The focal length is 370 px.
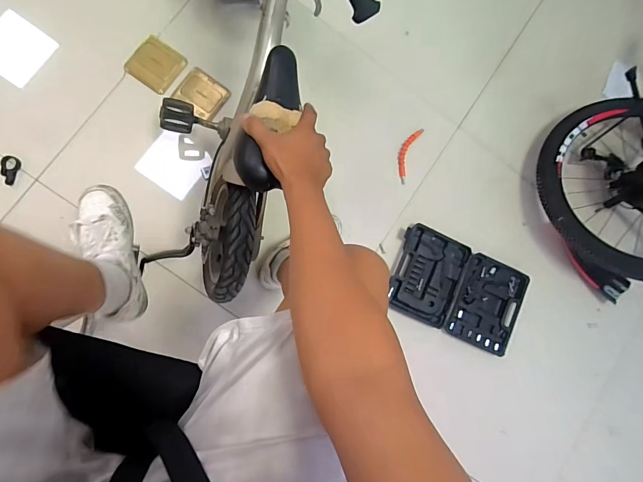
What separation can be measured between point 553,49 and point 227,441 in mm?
1290

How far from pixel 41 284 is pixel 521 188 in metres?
1.165

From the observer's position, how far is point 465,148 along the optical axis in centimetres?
121.1

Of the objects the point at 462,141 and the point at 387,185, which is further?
the point at 462,141

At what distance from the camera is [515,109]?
3.591ft

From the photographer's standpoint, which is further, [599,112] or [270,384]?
[599,112]

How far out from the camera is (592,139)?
3.636ft

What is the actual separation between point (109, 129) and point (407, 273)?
86.4 cm

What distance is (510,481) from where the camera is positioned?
1354 mm

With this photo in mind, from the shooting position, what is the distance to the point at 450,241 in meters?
1.039

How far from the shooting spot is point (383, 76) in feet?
3.246

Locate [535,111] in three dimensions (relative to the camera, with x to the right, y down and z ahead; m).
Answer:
(0.594, -0.364, 1.065)

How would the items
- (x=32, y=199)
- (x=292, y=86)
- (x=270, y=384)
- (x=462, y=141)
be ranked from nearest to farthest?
(x=270, y=384) < (x=292, y=86) < (x=32, y=199) < (x=462, y=141)

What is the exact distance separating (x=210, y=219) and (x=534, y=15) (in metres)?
1.152

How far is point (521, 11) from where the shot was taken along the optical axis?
1.153 meters

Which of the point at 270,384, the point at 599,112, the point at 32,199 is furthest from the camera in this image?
the point at 599,112

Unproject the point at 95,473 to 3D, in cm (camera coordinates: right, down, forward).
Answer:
(-24.7, 25.3, 38.9)

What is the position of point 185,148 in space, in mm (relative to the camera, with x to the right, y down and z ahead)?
(-393, -265, 1041)

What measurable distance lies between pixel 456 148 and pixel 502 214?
0.254 m

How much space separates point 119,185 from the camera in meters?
0.951

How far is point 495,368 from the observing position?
1.270 m

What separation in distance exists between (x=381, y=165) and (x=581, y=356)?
87.5 cm

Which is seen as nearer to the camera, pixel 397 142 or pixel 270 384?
pixel 270 384
